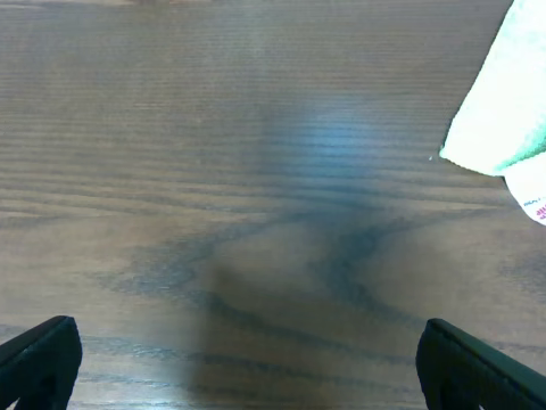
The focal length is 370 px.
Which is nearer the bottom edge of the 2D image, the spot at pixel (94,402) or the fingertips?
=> the spot at pixel (94,402)
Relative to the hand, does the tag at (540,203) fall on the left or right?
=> right
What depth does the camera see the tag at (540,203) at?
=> 20.8 cm
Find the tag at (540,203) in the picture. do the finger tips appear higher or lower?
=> lower
